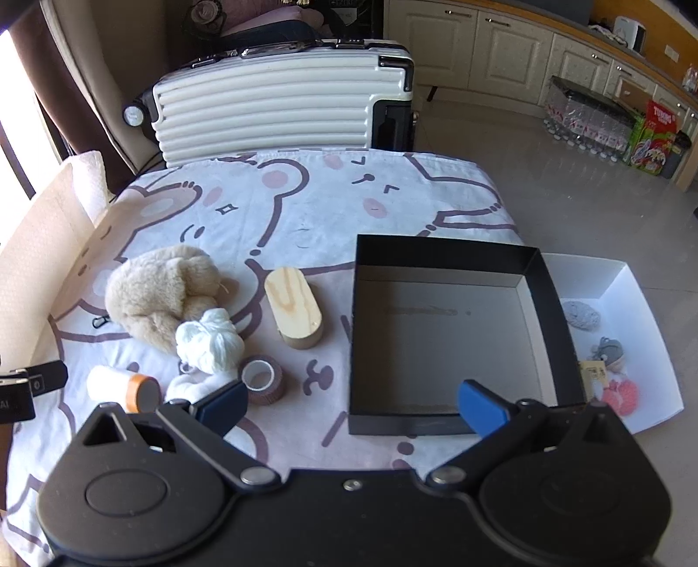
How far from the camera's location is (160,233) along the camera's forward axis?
1.410ft

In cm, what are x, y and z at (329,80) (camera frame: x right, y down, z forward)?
(-4.2, -35.5, 43.1)

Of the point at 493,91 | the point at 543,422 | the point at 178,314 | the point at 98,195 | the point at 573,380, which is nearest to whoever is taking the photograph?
the point at 543,422

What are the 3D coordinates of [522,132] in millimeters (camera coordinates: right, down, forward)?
(661, -676, 1036)

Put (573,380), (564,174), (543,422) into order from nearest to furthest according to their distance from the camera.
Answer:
1. (543,422)
2. (573,380)
3. (564,174)

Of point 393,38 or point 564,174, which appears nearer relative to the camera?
point 564,174

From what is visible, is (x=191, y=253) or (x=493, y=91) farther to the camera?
(x=493, y=91)

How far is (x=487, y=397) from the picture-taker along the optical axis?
0.319ft

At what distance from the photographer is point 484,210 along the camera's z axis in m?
0.449

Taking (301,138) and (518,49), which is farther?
(518,49)

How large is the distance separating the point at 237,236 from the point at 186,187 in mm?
198

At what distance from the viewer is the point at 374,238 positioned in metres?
0.313

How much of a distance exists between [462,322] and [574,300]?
1.259 feet

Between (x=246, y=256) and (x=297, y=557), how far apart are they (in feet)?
1.279

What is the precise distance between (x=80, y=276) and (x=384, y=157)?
0.554 metres

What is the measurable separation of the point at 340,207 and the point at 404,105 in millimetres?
224

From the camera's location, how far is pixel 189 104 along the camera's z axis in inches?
17.30

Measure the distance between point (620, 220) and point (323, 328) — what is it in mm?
1001

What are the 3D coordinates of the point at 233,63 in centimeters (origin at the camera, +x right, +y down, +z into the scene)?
(-20.9, -40.8, 41.5)

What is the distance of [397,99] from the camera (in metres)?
0.458

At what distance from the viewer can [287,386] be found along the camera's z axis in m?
0.296

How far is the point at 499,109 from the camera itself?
115.4 centimetres

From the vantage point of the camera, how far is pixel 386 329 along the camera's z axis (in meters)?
0.328
